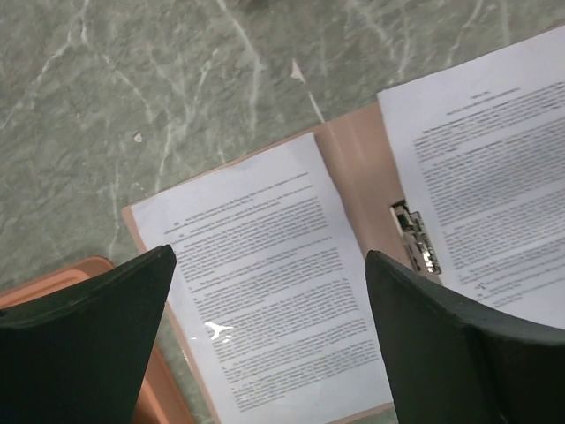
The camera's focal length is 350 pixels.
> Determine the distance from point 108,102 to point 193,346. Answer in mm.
273 mm
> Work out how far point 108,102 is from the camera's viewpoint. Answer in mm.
356 mm
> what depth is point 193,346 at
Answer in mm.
372 mm
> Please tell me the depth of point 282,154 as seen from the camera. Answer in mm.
351 mm
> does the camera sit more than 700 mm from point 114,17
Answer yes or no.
No
